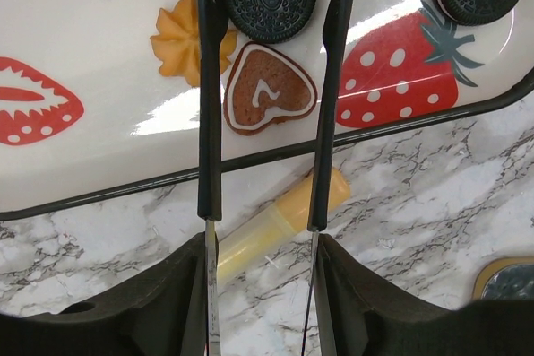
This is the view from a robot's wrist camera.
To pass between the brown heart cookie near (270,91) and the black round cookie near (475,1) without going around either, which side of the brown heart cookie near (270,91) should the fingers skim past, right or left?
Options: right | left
right
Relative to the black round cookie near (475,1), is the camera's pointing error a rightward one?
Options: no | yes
no
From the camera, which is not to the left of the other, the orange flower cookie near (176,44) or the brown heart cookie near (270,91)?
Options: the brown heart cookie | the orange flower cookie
the brown heart cookie
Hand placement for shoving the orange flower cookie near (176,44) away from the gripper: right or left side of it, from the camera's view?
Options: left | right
right
